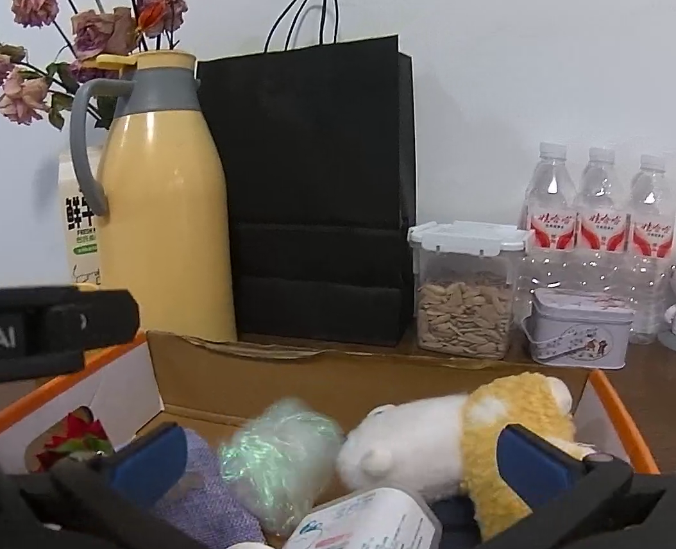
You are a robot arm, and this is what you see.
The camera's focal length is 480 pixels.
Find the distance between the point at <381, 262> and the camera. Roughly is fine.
49 centimeters

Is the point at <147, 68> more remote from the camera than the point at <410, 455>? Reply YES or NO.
YES

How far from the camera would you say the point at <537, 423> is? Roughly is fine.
19 centimeters

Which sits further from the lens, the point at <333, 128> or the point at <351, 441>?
The point at <333, 128>

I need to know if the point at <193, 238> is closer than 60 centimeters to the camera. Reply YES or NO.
YES

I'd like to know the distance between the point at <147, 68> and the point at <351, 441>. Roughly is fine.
37 centimeters

